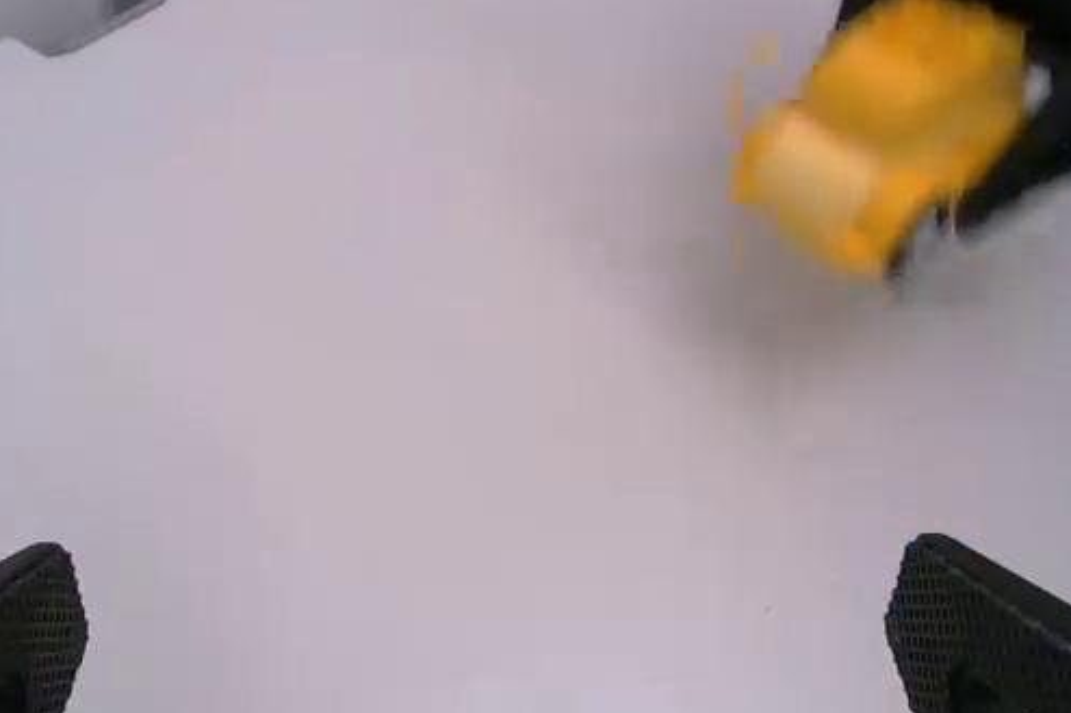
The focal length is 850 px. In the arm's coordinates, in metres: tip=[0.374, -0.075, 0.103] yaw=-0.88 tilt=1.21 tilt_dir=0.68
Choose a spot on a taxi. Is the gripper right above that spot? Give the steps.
Taxi: at (887, 133)
Spot straight below the gripper: below the image
Error right in the image ≈ 0.109 m
Error up in the image ≈ 0.143 m
Image right, in the arm's axes = (cos(yaw), sin(yaw)) = (cos(-0.88), sin(-0.88)) = (0.637, -0.771)
Image up, in the arm's axes = (-sin(yaw), cos(yaw)) = (0.771, 0.637)
Move = error right × image right + error up × image up = 0.109 × (0.637, -0.771) + 0.143 × (0.771, 0.637) = (0.180, 0.007) m
Target = tip + move = (0.374, -0.075) + (0.180, 0.007) = (0.554, -0.068) m
Length of the move = √(0.180² + 0.007²) = 0.180 m
Lined up (within 0.02 m)? 0.180 ≥ 0.02, so no
